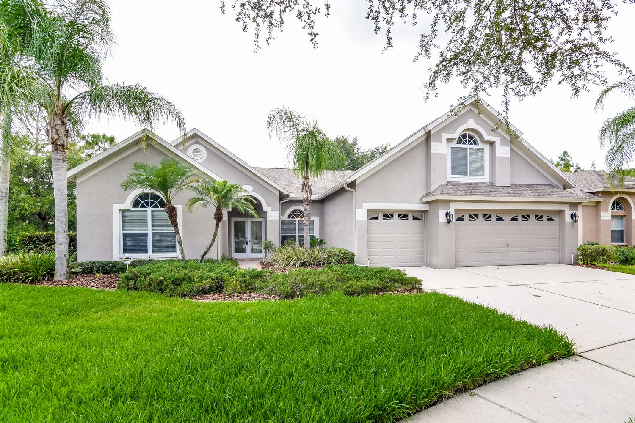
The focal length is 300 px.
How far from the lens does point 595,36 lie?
502 centimetres

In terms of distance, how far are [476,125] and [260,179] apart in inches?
378

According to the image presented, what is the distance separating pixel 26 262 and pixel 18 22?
6.55m

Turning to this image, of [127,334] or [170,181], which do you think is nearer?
[127,334]

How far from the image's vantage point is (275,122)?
39.4ft

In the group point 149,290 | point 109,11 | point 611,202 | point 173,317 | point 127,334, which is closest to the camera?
point 127,334

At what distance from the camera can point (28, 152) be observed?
19.3m

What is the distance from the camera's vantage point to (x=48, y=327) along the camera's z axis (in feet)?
14.8

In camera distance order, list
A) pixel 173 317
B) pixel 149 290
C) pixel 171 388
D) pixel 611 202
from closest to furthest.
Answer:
pixel 171 388 < pixel 173 317 < pixel 149 290 < pixel 611 202

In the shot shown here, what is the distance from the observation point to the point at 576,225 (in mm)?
12922

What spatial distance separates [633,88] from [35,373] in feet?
56.5

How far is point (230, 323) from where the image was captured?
464cm

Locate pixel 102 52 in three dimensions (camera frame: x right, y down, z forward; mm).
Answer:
(-6554, -4850, 9094)

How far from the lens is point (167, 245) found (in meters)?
11.0

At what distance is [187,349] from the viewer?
3609 millimetres

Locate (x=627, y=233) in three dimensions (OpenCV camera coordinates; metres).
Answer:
(17.06, 1.20, 16.42)

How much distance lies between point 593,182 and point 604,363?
1762 cm

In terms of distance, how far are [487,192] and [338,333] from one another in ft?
34.6

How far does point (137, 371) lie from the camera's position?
3.05m

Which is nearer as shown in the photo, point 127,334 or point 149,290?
point 127,334

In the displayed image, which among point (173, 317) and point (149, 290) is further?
point (149, 290)

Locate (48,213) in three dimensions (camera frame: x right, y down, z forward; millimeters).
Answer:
(-17289, 150, 19156)

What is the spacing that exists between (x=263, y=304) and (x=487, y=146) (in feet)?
39.5
